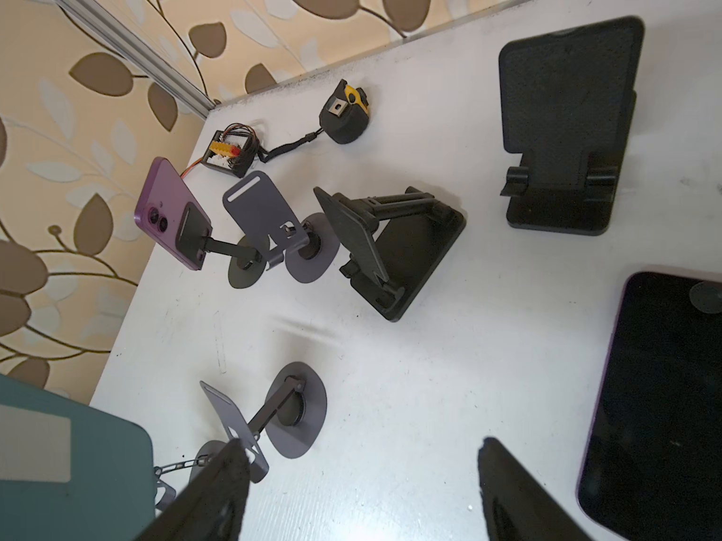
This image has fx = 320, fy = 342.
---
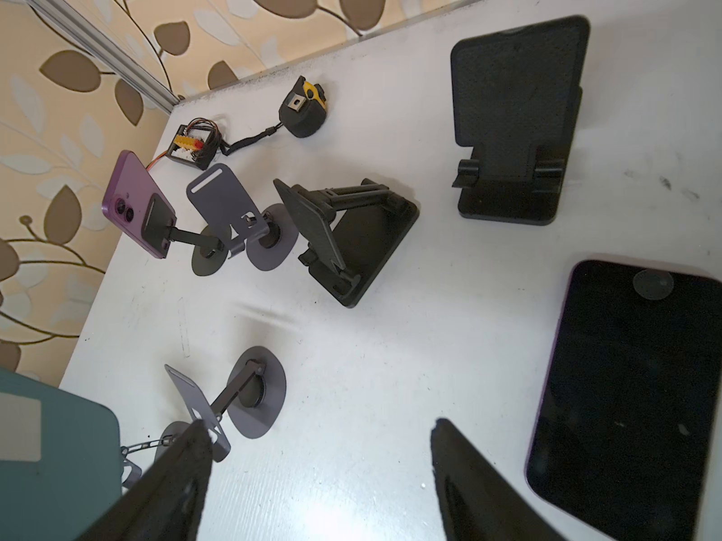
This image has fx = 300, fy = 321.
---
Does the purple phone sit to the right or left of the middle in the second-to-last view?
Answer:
left
